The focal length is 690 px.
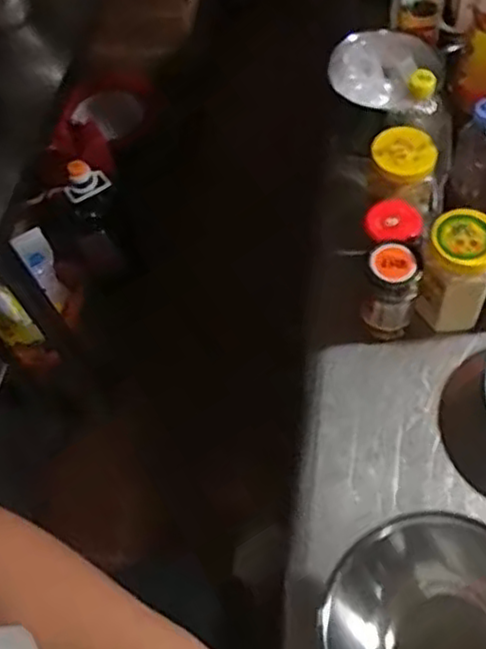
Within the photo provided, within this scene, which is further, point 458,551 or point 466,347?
point 466,347

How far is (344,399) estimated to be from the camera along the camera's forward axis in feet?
2.632

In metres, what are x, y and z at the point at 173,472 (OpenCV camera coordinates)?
(-0.134, 0.284, 1.364)

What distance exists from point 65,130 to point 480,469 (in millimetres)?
1324

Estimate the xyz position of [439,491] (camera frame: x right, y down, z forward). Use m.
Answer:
(0.212, 0.178, 0.749)

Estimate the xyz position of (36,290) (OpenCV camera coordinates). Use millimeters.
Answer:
(-478, -79, 1606)

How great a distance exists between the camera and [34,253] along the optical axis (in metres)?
1.586

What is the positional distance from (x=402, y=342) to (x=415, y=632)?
0.334 meters

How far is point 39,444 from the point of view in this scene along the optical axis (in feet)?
4.539

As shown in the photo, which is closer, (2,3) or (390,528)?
(390,528)

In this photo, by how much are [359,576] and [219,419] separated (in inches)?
29.46

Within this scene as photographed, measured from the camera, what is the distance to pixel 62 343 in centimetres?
161.0

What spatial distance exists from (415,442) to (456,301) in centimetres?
17.3

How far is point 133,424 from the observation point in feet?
4.578

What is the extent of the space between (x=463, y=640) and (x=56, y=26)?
1.241 metres

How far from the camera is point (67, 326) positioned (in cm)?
162.8

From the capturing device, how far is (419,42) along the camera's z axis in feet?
3.173

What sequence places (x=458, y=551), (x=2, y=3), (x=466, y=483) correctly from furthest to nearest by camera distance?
(x=2, y=3)
(x=466, y=483)
(x=458, y=551)

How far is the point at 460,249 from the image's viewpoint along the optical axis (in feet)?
2.376

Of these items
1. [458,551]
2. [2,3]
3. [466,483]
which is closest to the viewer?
[458,551]

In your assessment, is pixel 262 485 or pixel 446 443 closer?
pixel 446 443

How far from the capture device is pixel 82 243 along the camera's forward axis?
5.270 feet

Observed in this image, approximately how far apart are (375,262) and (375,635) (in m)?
0.366
